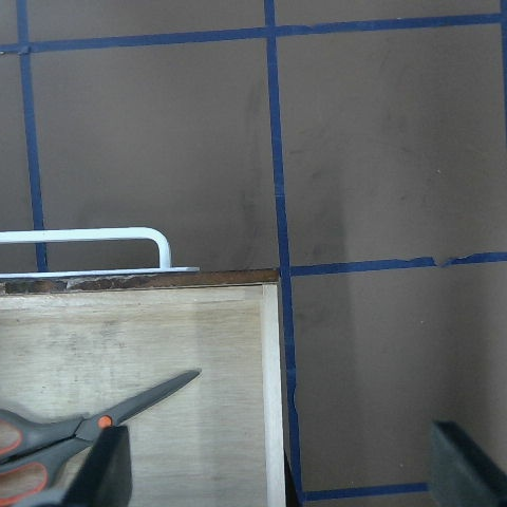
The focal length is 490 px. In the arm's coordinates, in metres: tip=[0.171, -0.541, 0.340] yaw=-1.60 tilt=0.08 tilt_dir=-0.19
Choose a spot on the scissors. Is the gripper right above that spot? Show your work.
Scissors: pixel (40, 449)
Spot straight below the gripper: (251, 323)
Gap right in the picture ≈ -0.164 m
Gap up in the picture ≈ -0.093 m
Picture right, in the arm's axes = (cos(yaw), sin(yaw)) = (cos(-1.60), sin(-1.60)) = (-0.029, -1.000)
Picture up, in the arm's axes = (-sin(yaw), cos(yaw)) = (1.000, -0.029)
Move = gap right · picture right + gap up · picture up = -0.164 · (-0.029, -1.000) + (-0.093) · (1.000, -0.029) = (-0.088, 0.167) m
Target = tip + move = (0.171, -0.541) + (-0.088, 0.167) = (0.083, -0.374) m
Length of the move = √((-0.088)² + 0.167²) = 0.189 m
Lined up (within 0.02 m)? 0.189 ≥ 0.02, so no
